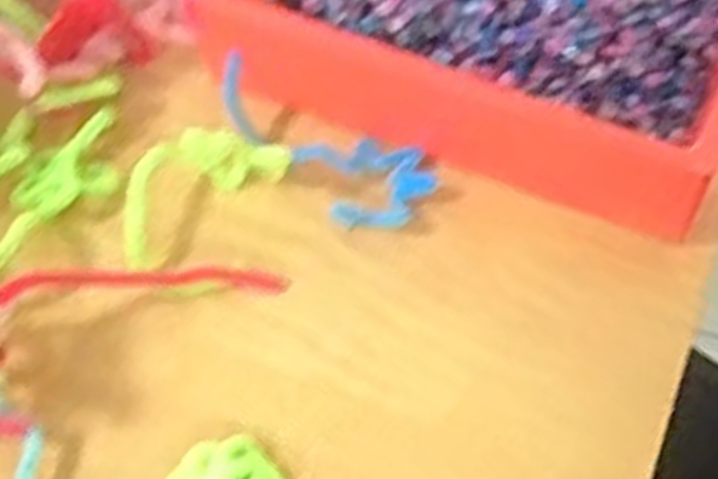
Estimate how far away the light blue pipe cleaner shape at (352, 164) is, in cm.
48.4
